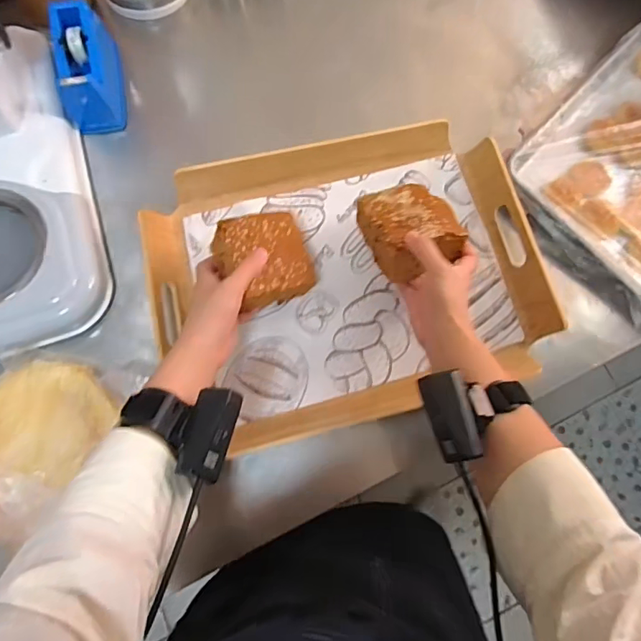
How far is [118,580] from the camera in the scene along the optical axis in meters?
0.342

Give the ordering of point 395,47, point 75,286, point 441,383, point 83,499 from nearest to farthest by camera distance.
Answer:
point 83,499 < point 441,383 < point 75,286 < point 395,47

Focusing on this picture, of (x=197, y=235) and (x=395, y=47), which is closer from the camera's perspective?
(x=197, y=235)

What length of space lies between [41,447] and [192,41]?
0.648 meters

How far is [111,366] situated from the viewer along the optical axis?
58.0 cm

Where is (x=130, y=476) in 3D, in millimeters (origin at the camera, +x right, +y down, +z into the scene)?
(-130, 106, 377)

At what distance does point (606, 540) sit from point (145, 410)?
347 millimetres

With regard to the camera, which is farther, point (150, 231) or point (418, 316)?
point (150, 231)

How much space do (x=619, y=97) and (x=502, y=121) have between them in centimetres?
15.2

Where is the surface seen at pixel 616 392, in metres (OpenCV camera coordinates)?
(0.784, 0.182, 1.323)

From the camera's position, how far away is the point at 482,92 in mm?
692

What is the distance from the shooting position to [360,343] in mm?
587

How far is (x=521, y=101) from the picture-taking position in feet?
2.231

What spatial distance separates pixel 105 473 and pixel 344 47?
2.174 ft

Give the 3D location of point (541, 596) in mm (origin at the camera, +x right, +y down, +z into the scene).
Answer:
(151, 183, 356)

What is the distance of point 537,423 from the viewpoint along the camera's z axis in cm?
41.0

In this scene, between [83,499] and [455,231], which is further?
[455,231]

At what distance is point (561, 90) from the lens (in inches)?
26.29

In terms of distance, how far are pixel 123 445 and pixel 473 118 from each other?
1.948 ft

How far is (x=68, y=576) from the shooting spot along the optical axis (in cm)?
33.2

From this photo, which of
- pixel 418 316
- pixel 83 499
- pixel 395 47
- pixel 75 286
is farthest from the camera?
pixel 395 47

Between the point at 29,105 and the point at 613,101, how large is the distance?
2.408 ft

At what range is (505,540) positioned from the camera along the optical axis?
386 mm
